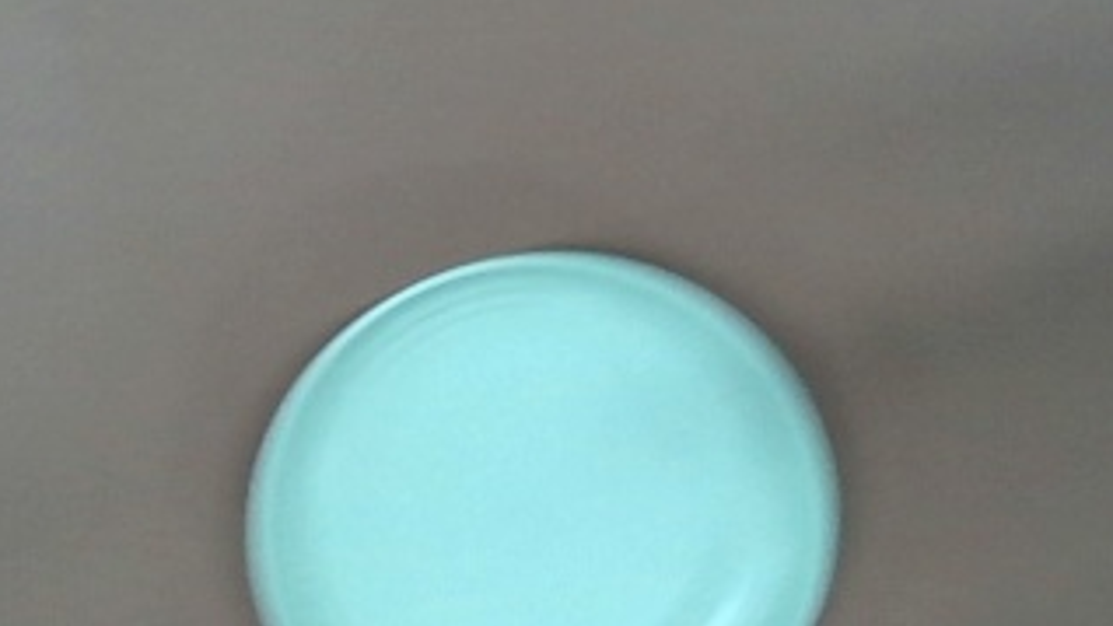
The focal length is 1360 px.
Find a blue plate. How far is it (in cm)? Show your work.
Location: (544, 508)
Edge pixels: (250, 524), (834, 524)
Span in pixels = 834 - 250 = 584 px
Physical span ~ 20.1 cm
Depth = focal length * physical span / span in pixels = 1360 * 20.1 / 584 = 46.8 cm
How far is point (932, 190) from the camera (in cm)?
46.1
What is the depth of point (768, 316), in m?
0.472
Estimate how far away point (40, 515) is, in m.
0.487
